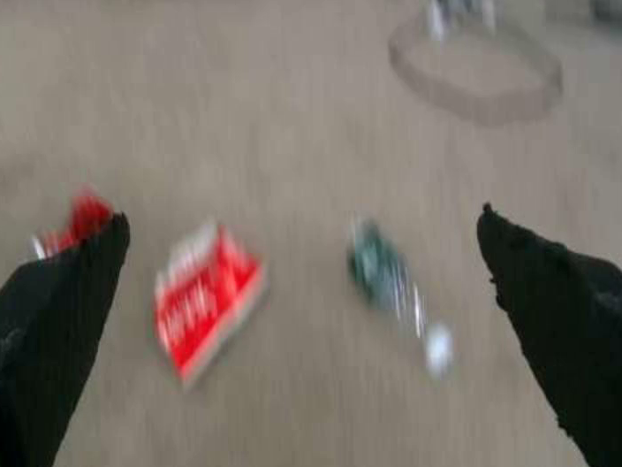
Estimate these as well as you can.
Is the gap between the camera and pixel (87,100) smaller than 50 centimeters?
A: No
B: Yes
A
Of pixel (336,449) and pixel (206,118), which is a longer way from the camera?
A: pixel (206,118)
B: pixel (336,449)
A
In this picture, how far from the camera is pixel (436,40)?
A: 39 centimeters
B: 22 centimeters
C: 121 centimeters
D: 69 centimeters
C
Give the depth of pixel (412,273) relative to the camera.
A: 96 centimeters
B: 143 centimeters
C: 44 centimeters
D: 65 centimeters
D
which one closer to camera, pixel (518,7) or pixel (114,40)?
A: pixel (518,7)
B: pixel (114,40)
B
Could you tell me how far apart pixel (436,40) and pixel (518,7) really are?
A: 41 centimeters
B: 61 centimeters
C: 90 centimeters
A
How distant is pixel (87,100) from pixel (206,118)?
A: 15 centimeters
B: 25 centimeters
B
